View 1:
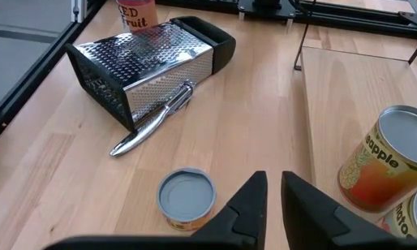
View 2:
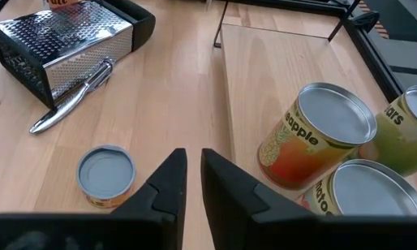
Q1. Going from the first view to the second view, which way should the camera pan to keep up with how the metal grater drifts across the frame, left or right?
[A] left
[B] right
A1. A

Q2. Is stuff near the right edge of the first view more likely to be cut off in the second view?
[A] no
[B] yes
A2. A

